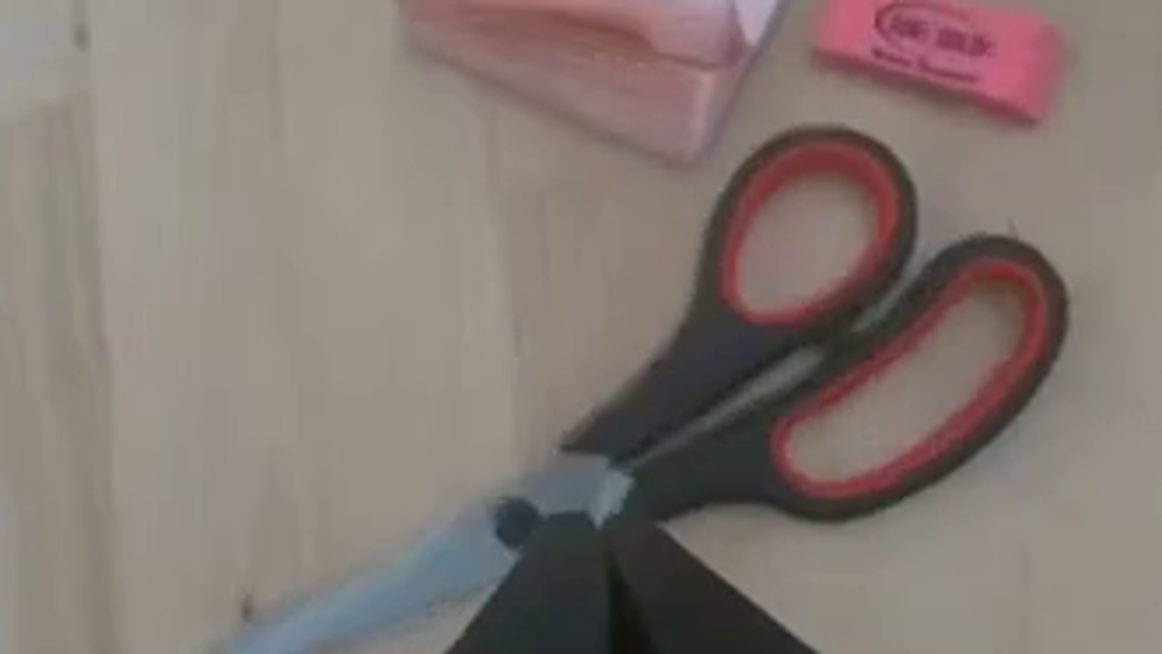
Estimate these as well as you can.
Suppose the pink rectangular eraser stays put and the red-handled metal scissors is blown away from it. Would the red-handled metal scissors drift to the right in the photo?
no
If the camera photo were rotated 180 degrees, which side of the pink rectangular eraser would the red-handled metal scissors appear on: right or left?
right
